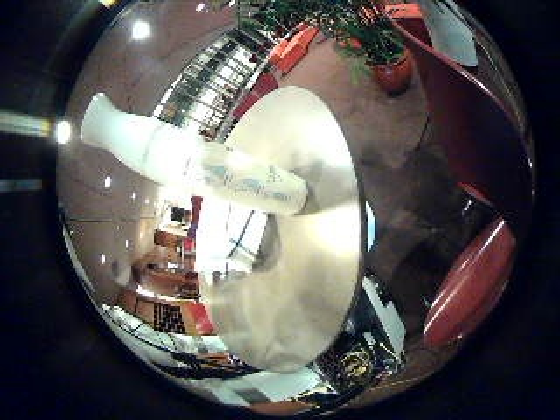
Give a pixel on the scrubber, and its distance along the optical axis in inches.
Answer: I can't see the scrubber here.
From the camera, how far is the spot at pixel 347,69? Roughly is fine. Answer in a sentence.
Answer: The z-distance from the camera to the spot at pixel 347,69 is 51 inches.
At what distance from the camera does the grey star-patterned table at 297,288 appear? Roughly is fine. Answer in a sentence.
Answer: I don't see the grey star-patterned table anywhere in the frame.
